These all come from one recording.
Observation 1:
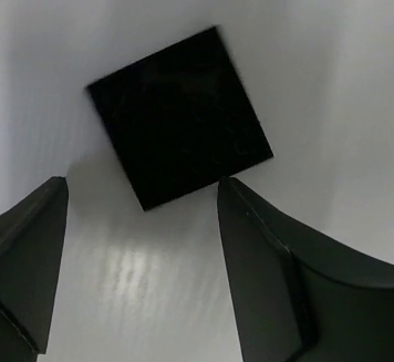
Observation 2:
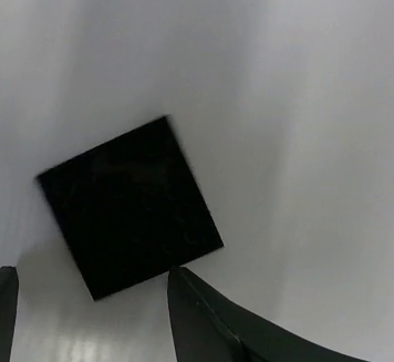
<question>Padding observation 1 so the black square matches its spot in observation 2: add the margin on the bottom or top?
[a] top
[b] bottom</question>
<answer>[a] top</answer>
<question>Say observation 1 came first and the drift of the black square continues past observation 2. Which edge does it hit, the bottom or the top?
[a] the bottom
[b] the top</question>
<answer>[a] the bottom</answer>
